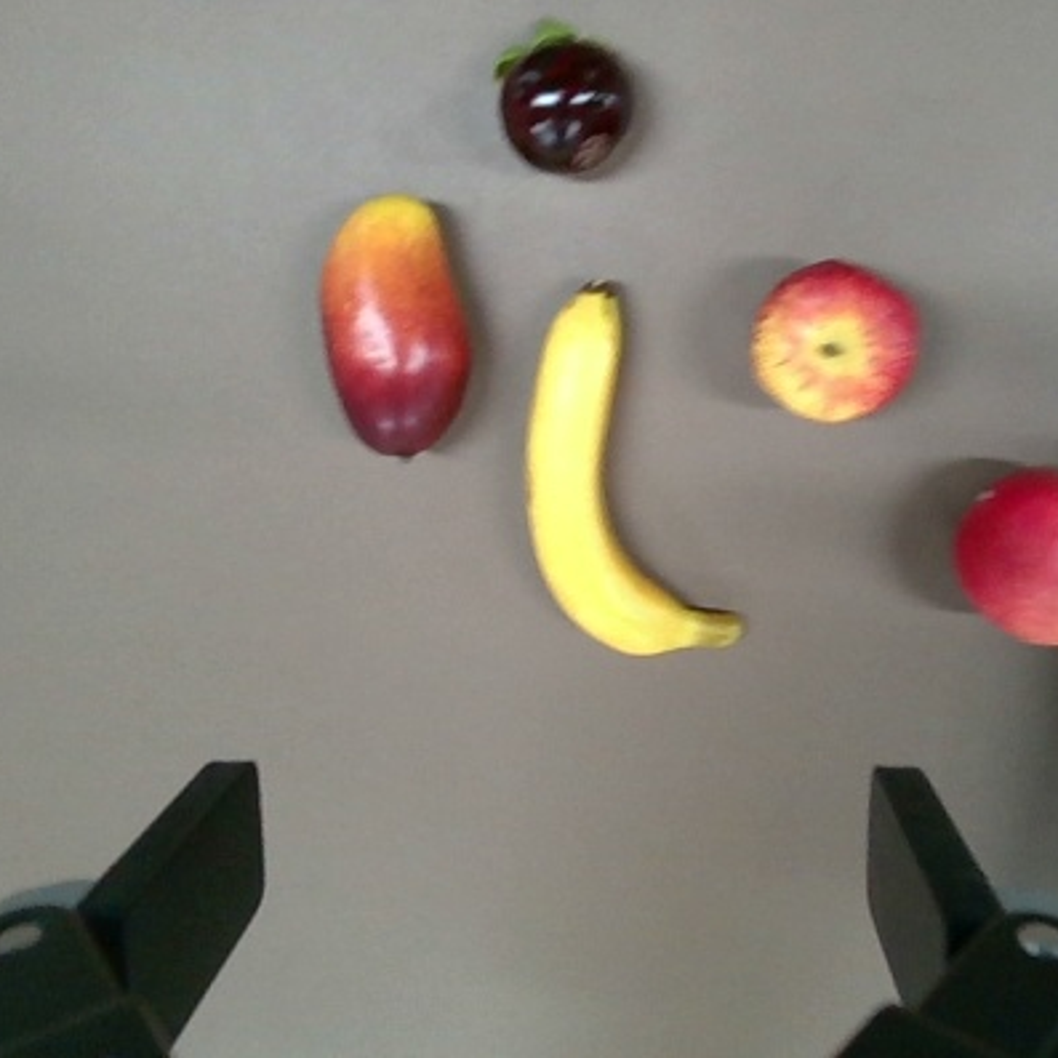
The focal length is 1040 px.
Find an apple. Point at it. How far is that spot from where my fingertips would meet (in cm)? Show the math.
Where the fingertips would meet: pixel (564, 820), depth ≈ 16.4 cm
Apple: pixel (835, 339), depth ≈ 44.0 cm
Forward = object depth - fingertip depth = 44.0 - 16.4 = 27.6 cm
Right of the fingertips ≈ 9.8 cm
Down from the fingertips ≈ -10.1 cm
Distance = √(forward² + right² + down²) = √(27.6² + 9.8² + (-10.1)²) = 31.0 cm
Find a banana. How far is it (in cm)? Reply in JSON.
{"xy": [582, 483], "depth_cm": 49.5}
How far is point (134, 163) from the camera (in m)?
0.519
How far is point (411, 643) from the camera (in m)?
0.556
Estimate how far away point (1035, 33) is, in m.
0.469
